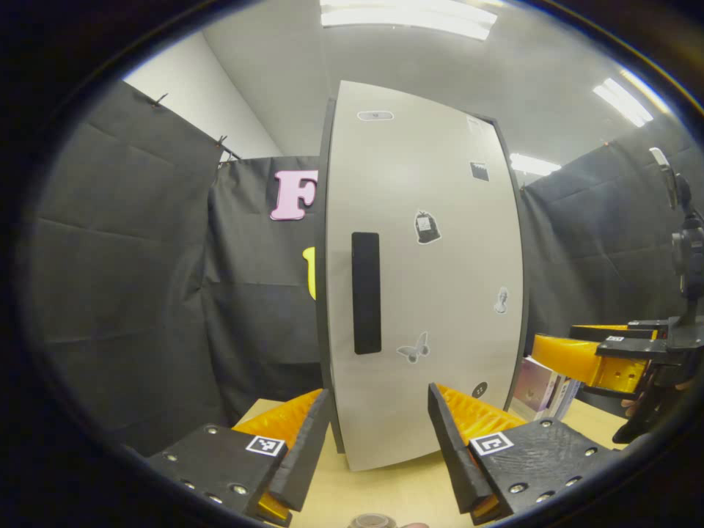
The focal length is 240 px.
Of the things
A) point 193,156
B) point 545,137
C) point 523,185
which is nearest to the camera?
point 193,156

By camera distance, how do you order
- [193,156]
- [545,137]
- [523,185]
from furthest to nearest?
[545,137]
[523,185]
[193,156]

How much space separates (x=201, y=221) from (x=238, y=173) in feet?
1.270

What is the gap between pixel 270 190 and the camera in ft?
3.762

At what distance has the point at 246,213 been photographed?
108.6 centimetres

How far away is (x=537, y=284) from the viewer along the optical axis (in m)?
0.914

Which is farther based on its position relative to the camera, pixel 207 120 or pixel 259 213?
pixel 207 120

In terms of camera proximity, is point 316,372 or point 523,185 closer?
point 316,372

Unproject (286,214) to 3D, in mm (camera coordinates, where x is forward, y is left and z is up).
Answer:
(1128, 334, 283)

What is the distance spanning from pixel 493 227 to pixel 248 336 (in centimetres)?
103.1

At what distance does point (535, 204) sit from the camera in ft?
3.615

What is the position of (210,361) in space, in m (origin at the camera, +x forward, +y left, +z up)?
(0.854, 0.671, -0.503)

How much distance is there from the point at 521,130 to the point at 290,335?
3.367 meters

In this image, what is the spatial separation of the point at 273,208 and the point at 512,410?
143.8cm

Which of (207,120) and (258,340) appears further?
(207,120)

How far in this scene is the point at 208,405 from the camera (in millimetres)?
739

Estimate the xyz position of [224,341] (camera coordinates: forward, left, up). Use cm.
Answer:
(92.3, 60.1, -40.0)

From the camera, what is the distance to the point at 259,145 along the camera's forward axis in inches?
89.22

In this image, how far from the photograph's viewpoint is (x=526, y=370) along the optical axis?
0.528 m

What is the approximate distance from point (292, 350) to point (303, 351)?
0.154ft

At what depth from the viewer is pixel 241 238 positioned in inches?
41.06

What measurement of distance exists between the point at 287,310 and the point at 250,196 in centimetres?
69.9

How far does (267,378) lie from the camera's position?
3.015 feet
